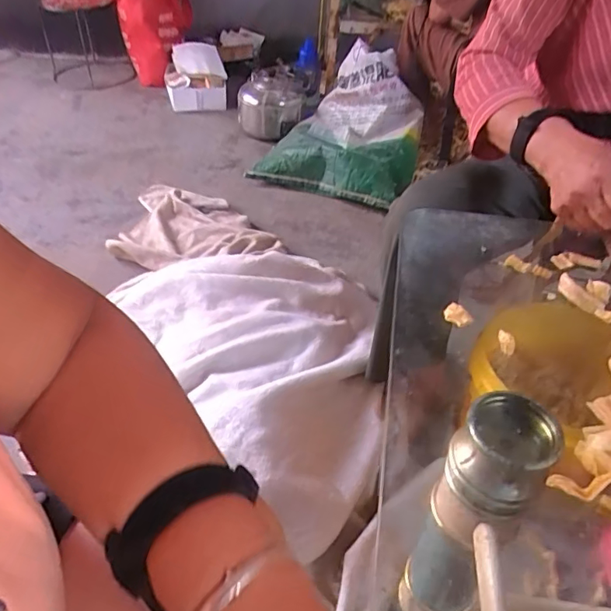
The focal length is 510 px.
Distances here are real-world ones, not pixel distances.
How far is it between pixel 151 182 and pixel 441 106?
3.118 ft

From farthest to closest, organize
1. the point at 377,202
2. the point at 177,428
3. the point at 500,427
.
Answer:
the point at 377,202 → the point at 500,427 → the point at 177,428

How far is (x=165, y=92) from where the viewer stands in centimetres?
180.0

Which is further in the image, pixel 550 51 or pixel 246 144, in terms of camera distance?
pixel 246 144

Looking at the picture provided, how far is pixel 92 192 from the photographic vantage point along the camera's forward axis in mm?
1455

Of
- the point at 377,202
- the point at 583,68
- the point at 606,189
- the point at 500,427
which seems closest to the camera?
the point at 500,427

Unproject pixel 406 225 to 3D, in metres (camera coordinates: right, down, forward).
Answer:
(0.120, -0.095, 0.608)

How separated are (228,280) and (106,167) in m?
0.852

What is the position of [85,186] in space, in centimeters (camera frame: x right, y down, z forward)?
(-63.2, -34.0, 146.7)

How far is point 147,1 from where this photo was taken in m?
1.776

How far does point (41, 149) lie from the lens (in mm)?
1583

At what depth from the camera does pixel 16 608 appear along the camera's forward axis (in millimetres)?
209

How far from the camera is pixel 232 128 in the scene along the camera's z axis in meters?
1.674

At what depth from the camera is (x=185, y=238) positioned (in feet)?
4.242

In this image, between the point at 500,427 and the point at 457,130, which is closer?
the point at 500,427

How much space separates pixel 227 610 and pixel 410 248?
45.0cm

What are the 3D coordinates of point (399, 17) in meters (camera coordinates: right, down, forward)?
(0.282, -0.859, 1.526)

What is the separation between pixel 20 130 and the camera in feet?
5.373

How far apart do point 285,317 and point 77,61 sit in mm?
1652

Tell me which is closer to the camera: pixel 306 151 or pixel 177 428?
pixel 177 428

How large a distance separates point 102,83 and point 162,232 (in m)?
1.014

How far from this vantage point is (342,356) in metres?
0.859

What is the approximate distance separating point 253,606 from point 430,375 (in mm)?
739
